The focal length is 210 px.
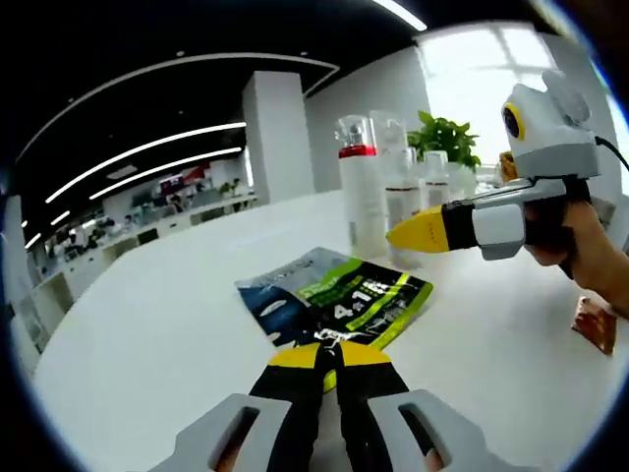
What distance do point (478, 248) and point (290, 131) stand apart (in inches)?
114.78

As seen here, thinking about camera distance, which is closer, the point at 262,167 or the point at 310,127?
the point at 262,167

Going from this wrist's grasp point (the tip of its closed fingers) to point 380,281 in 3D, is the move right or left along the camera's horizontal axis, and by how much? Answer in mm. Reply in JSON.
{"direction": "right", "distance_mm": 48}

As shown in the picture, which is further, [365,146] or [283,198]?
[283,198]

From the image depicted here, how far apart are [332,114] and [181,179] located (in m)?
3.549

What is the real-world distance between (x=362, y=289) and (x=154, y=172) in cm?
533.0

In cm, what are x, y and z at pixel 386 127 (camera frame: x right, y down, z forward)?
(8.1, -16.0, 23.2)

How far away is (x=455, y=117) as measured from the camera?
1586 mm

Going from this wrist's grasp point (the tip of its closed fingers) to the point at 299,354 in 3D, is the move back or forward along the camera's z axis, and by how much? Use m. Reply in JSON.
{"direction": "back", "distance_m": 0.033}

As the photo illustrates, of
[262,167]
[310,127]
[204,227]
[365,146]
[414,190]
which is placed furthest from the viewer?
[310,127]

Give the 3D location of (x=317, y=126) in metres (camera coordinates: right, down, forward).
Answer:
(-0.131, -2.297, 3.435)

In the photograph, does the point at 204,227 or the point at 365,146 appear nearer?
the point at 365,146

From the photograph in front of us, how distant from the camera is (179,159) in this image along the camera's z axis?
3.596 metres

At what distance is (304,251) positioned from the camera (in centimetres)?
29.8

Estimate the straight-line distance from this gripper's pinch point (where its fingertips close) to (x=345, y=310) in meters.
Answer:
0.029

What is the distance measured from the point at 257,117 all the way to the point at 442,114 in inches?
91.58

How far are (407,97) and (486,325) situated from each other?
2.788 m

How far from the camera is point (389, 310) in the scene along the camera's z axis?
0.137m

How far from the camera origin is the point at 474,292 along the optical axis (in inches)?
5.72

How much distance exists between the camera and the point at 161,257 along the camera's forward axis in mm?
389

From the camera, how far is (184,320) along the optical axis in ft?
0.529

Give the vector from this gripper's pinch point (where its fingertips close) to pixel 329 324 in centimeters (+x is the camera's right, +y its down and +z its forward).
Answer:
(0.6, 0.1, 1.1)

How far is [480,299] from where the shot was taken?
0.135 meters

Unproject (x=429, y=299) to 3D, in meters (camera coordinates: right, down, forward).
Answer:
(0.086, 0.041, 0.152)

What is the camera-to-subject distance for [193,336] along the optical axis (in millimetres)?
139

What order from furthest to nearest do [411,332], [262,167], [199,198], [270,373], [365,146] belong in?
1. [199,198]
2. [262,167]
3. [365,146]
4. [411,332]
5. [270,373]

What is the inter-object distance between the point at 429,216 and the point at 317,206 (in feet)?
1.941
